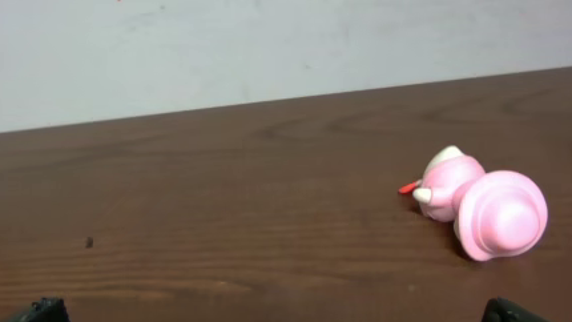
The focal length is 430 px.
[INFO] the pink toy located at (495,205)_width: 2.1 in
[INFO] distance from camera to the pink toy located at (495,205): 11.5 in
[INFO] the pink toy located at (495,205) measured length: 3.8 in
